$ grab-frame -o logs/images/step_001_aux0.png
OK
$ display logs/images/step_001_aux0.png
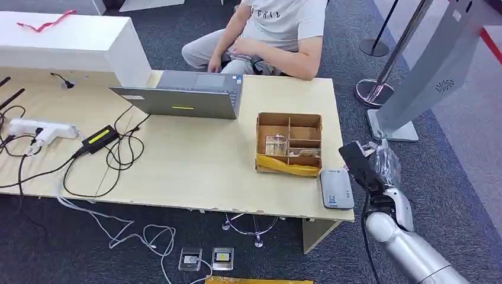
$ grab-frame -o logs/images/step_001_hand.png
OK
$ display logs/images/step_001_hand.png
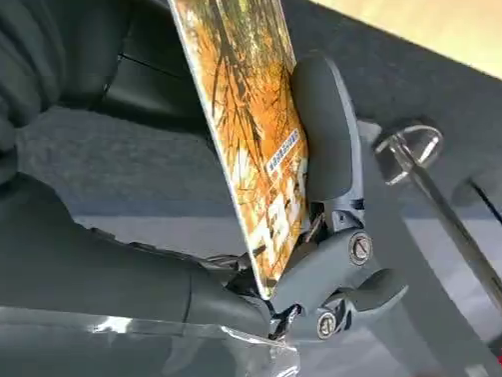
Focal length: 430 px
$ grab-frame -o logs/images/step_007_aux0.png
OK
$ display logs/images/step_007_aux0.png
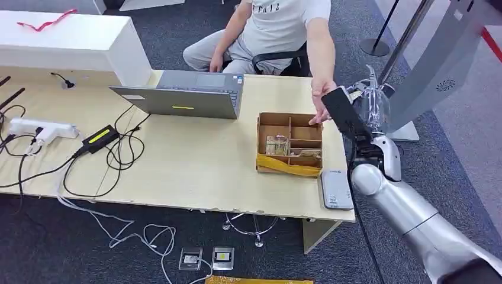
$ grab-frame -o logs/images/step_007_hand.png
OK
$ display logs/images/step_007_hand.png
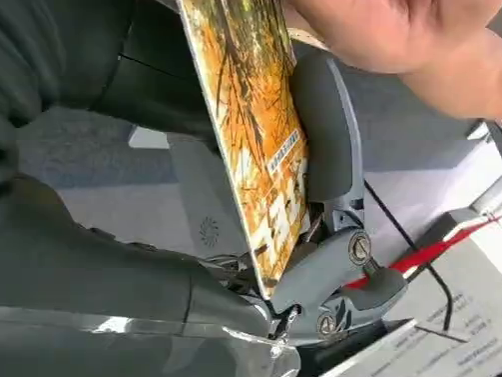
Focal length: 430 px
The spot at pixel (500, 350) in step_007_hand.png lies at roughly 4.53 metres from the camera.
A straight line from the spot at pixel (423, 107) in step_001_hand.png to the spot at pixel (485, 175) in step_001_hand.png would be 0.82 metres long.
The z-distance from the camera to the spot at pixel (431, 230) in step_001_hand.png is 2.37 metres.
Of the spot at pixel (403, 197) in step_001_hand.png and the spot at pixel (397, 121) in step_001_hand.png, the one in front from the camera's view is the spot at pixel (397, 121) in step_001_hand.png.
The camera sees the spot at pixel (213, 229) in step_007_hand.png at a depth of 1.34 metres.
